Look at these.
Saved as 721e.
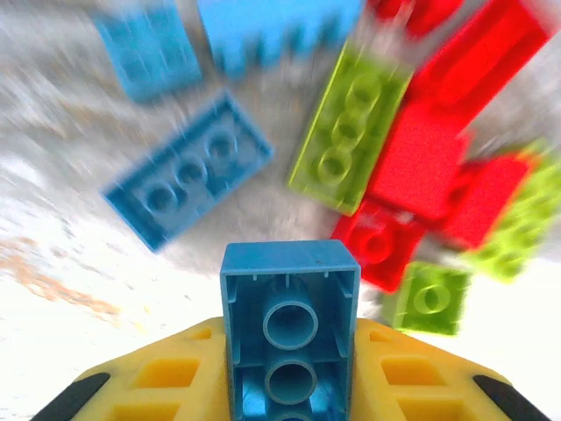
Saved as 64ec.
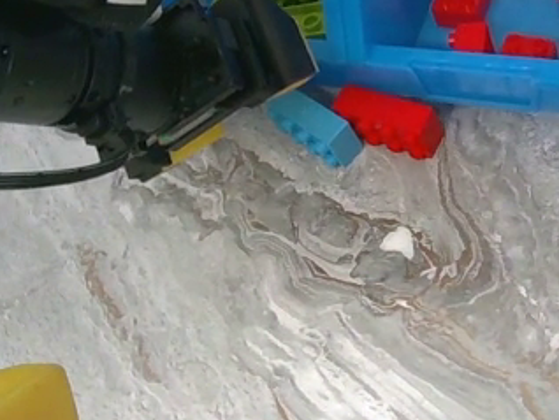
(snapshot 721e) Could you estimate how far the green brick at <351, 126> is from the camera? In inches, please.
5.8in

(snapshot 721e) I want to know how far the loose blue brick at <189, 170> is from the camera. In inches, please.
5.5in

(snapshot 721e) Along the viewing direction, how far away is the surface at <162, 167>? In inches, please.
5.4in

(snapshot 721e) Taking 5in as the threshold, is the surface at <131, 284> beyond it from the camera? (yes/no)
Yes

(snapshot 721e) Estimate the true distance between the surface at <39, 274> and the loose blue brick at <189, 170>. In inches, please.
3.4in

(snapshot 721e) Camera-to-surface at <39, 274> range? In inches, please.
6.0in

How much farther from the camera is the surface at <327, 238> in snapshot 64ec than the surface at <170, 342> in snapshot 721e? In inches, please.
13.7in

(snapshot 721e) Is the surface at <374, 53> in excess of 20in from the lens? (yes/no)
No

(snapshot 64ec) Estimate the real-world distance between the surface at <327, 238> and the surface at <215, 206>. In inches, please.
3.4in

